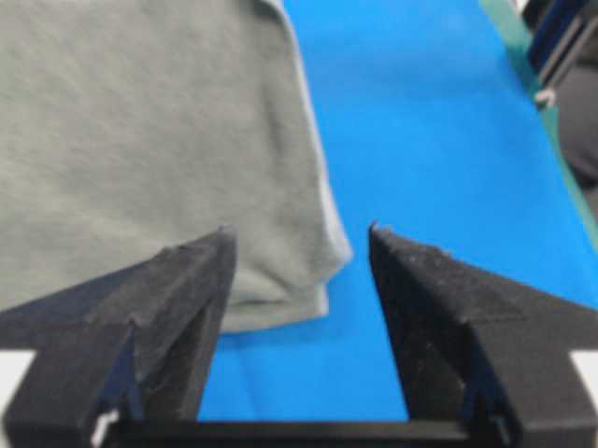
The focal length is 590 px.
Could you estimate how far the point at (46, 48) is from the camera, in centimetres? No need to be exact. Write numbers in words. thirty-seven centimetres
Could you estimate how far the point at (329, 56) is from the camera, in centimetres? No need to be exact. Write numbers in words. forty centimetres
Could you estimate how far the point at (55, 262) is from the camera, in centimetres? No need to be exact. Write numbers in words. thirty-one centimetres
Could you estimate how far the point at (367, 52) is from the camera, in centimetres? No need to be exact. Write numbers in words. forty-one centimetres
